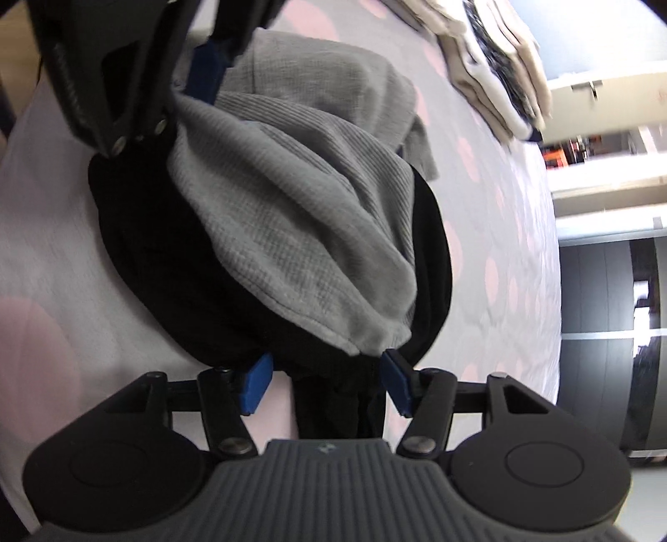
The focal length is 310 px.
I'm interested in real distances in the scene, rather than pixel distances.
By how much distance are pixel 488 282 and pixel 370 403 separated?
1.070 feet

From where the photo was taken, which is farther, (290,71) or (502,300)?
(502,300)

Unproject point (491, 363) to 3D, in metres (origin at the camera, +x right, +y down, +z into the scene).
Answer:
(0.267, 0.135, 0.452)

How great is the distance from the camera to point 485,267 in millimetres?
442

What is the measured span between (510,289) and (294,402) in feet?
1.68

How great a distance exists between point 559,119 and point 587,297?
143.6 centimetres

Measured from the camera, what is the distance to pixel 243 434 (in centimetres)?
6.0

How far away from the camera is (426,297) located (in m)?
0.22

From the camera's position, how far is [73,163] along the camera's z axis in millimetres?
117

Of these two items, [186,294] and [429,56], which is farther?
[429,56]

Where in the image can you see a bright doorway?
(600, 95)

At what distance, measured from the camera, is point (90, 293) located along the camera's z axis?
0.12m

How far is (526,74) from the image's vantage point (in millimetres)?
402

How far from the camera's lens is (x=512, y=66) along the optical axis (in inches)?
15.31

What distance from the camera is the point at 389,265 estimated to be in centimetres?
17.4

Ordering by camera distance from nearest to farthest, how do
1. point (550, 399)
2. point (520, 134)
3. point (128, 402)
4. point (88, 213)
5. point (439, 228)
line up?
1. point (128, 402)
2. point (88, 213)
3. point (439, 228)
4. point (520, 134)
5. point (550, 399)

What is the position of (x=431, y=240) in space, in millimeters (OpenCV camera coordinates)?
(77, -31, 225)

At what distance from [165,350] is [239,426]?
10.6cm
